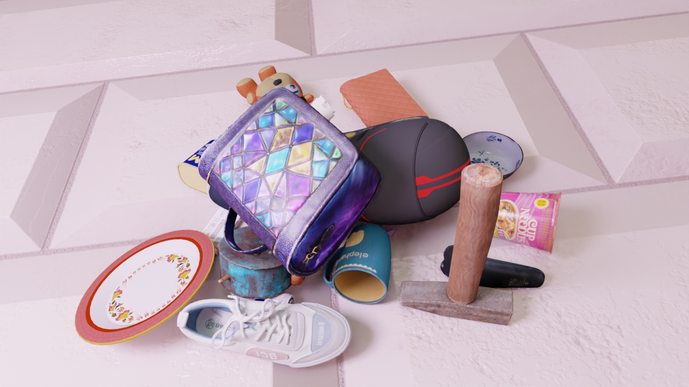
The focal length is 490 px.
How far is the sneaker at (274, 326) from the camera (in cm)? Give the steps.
Opposite edges: (185, 307), (347, 346)
True span across the line of sight ≈ 22.8 cm
Span in pixels = √((347 − 185)² + (346 − 307)²) = 167 px
Distance from the camera = focal length × true span ÷ span in pixels = 490 × 22.8 ÷ 167 = 66.9 cm
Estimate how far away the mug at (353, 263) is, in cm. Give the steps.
Opposite edges: (362, 223), (362, 304)
True span across the line of sight ≈ 12.4 cm
Span in pixels = 304 − 223 = 81 px
Distance from the camera = focal length × true span ÷ span in pixels = 490 × 12.4 ÷ 81 = 75.0 cm
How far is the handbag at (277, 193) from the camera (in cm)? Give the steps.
Opposite edges: (222, 134), (346, 238)
True span across the line of sight ≈ 22.5 cm
Span in pixels = √((346 − 222)² + (238 − 134)²) = 162 px
Distance from the camera = focal length × true span ÷ span in pixels = 490 × 22.5 ÷ 162 = 68.1 cm
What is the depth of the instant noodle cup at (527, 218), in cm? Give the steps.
Opposite edges: (559, 192), (550, 253)
True span across the line of sight ≈ 9.6 cm
Span in pixels = √((559 − 550)² + (253 − 192)²) = 62 px
Distance from the camera = focal length × true span ÷ span in pixels = 490 × 9.6 ÷ 62 = 75.9 cm
